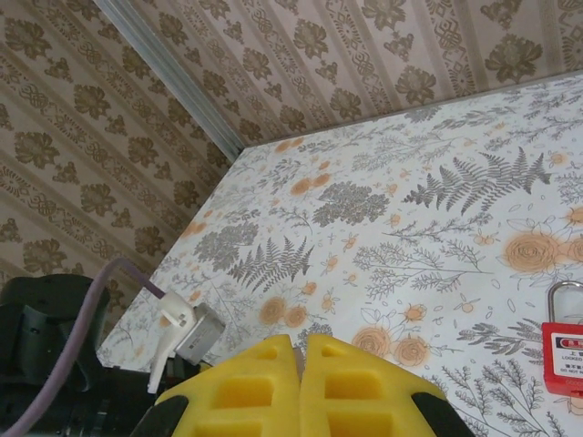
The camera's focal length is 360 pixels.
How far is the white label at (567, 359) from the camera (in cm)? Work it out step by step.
Real size ~ 2.8 cm
Opposite edges: (567, 334), (567, 376)
Size in pixels = 376 - 334 = 42 px
Distance = focal length * real size / size in pixels = 360 * 2.8 / 42 = 24.0 cm
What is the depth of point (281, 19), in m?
0.605
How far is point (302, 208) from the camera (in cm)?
56.7
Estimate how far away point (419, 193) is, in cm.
44.9
